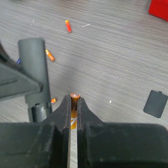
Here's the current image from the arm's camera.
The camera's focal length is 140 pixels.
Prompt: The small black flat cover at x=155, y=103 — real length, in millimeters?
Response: 59

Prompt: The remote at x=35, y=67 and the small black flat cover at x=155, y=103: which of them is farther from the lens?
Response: small black flat cover

